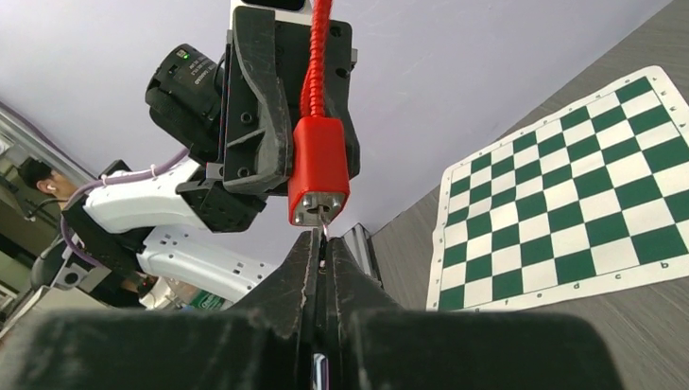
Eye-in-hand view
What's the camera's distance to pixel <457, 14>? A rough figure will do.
Around 68 centimetres.
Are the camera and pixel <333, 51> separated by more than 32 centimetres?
No
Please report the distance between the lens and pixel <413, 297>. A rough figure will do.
Close to 57 centimetres.
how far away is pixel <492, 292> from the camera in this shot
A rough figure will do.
Around 48 centimetres.
